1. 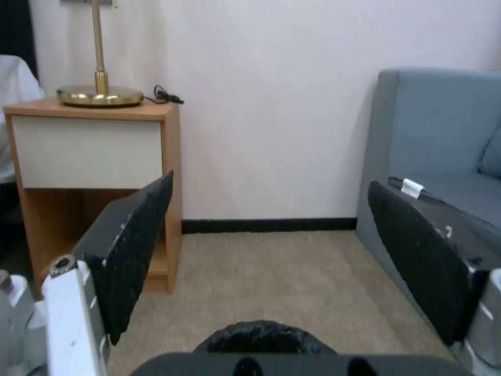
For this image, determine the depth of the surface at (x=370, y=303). 85.6 cm
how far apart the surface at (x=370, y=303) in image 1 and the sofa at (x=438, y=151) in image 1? 53.1 cm
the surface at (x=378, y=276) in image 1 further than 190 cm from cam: no
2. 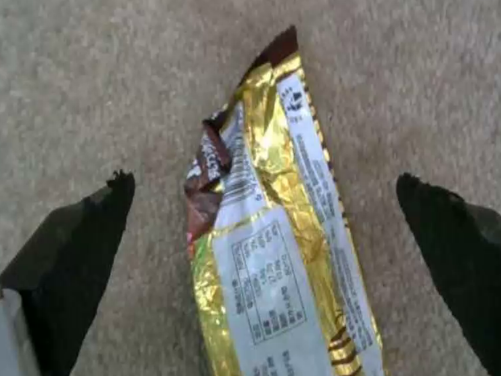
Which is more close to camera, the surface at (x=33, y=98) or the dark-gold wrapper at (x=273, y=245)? the dark-gold wrapper at (x=273, y=245)
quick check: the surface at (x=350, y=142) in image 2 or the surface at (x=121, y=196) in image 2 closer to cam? the surface at (x=121, y=196) in image 2
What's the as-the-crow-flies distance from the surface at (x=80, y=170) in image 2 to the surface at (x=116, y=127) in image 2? 2.3 cm
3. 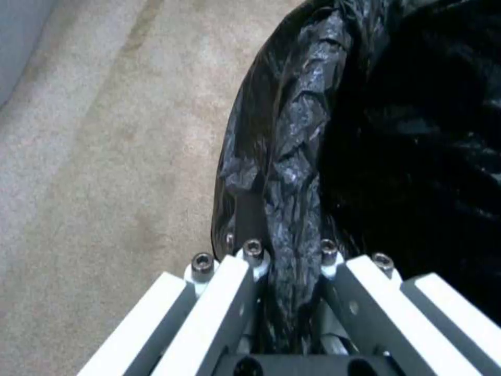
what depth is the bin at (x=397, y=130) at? 20.5 cm
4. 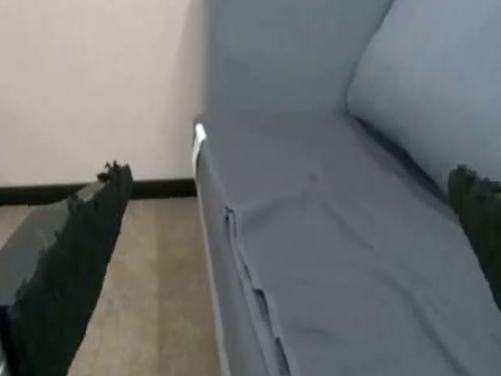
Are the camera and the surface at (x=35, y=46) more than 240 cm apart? no
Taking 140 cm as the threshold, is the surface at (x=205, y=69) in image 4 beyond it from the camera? no
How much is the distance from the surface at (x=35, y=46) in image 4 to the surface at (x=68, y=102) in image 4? 13.2 cm
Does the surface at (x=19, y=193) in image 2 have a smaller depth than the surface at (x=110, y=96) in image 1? yes
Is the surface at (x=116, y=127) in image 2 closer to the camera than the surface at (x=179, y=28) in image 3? yes
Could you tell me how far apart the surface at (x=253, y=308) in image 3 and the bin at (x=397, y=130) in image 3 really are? 17.6 cm
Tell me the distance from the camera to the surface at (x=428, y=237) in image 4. 59.1 cm
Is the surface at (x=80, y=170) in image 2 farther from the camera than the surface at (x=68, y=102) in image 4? no
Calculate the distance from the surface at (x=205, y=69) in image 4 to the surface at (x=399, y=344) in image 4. 76.7 cm
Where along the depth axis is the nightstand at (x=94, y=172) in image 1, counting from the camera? 68.8 cm
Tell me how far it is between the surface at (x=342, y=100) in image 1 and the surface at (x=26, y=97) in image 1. 112.4 cm
